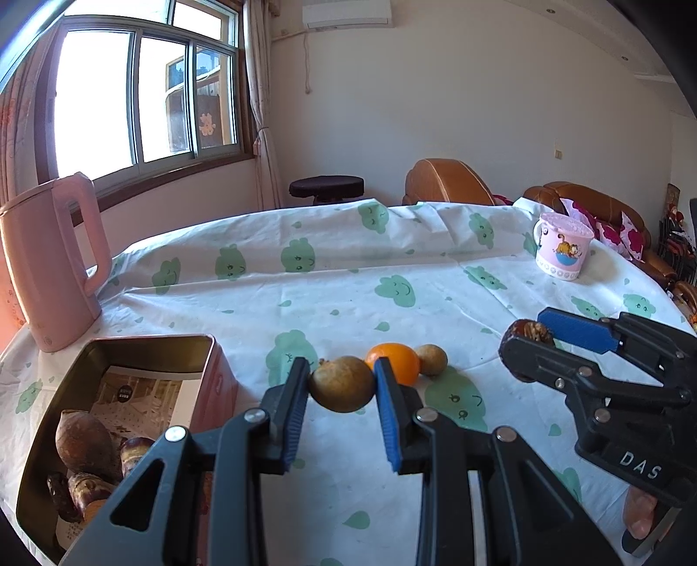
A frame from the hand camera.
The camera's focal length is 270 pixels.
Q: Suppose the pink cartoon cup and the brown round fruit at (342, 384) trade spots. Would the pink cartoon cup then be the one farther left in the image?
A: yes
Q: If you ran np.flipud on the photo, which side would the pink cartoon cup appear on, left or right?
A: right
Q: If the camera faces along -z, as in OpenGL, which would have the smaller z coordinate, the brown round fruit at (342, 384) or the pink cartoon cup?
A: the pink cartoon cup
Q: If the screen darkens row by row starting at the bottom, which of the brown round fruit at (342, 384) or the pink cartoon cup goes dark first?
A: the brown round fruit
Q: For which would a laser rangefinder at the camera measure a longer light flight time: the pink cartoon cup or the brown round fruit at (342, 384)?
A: the pink cartoon cup
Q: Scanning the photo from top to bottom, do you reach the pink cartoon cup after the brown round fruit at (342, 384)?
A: no
